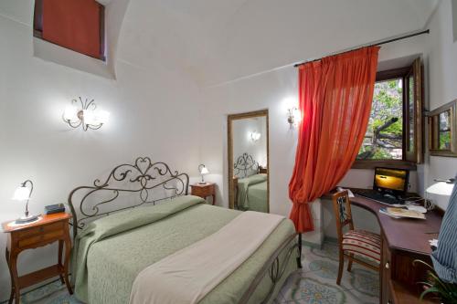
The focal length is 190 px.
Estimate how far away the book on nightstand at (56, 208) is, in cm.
209.0
